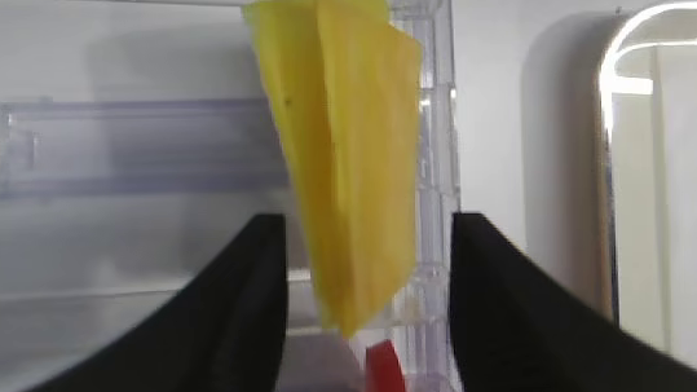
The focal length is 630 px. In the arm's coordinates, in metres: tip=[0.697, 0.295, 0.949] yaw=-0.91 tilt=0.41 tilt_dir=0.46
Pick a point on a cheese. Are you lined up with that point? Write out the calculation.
Cheese: pixel (339, 149)
Spot straight below the gripper: (354, 227)
Gap right in the picture: about -0.004 m
Gap up in the picture: about 0.019 m
Picture right, in the arm's axes = (cos(yaw), sin(yaw)) = (cos(-0.91), sin(-0.91)) = (0.614, -0.790)
Picture up, in the arm's axes = (-sin(yaw), cos(yaw)) = (0.790, 0.614)
Move = gap right * picture right + gap up * picture up = -0.004 * (0.614, -0.790) + 0.019 * (0.790, 0.614) = (0.013, 0.015) m
New position = tip + move = (0.697, 0.295) + (0.013, 0.015) = (0.710, 0.310) m
Length of the move = sqrt(0.013^2 + 0.015^2) = 0.01985 m
Lined up (within 0.02 m)? 0.01985 < 0.02, so yes
